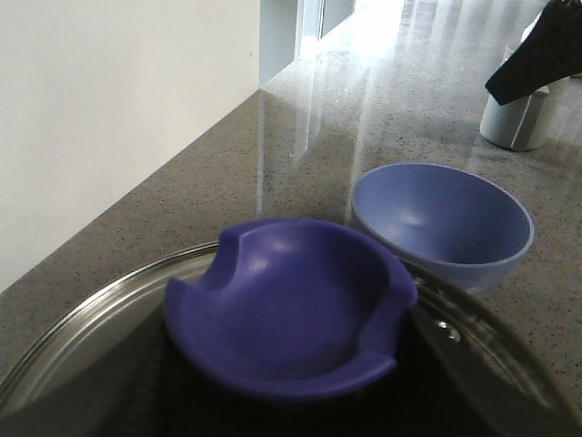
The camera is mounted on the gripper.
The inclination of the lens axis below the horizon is 37°.
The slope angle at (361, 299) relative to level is 28°.
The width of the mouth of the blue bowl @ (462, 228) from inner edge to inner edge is 5.5 inches.
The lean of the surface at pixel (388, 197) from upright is 23°.
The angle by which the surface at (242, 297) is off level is 17°.
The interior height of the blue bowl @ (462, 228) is 2.3 inches.
